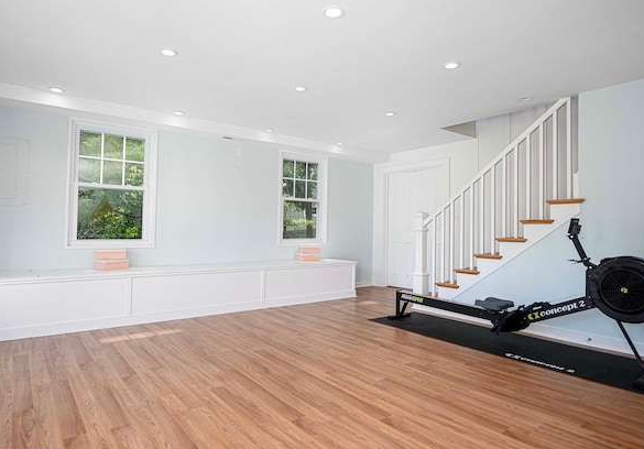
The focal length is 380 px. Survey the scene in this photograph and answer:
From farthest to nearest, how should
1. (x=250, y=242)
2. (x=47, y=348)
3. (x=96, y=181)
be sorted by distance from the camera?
(x=250, y=242) > (x=96, y=181) > (x=47, y=348)

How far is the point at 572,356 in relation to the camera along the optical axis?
11.6ft

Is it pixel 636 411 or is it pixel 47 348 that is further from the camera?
pixel 47 348

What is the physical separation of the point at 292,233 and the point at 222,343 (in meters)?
3.15

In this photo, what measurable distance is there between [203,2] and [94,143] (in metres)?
3.23

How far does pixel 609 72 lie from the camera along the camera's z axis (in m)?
3.54

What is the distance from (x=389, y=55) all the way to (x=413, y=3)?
752mm

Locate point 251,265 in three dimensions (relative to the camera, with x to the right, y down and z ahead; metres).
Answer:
(-1.02, 0.60, 5.55)

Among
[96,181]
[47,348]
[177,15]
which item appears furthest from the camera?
[96,181]

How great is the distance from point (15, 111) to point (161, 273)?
2430mm

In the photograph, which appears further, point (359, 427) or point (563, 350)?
point (563, 350)

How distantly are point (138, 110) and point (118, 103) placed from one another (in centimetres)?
23

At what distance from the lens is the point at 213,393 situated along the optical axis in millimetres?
2647

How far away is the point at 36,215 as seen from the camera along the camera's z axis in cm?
446

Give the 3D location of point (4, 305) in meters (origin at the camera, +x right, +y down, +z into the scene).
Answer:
(-3.16, 0.81, 3.81)

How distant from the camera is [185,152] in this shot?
5.49 metres

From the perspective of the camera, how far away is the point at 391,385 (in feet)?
9.23

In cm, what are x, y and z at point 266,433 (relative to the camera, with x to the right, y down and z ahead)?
(-31, 117, 213)

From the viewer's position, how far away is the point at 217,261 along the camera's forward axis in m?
5.83

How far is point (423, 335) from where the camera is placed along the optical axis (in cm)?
423

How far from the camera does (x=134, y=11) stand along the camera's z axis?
2663 millimetres

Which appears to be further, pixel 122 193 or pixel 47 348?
pixel 122 193

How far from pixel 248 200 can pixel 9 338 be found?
3.37 m
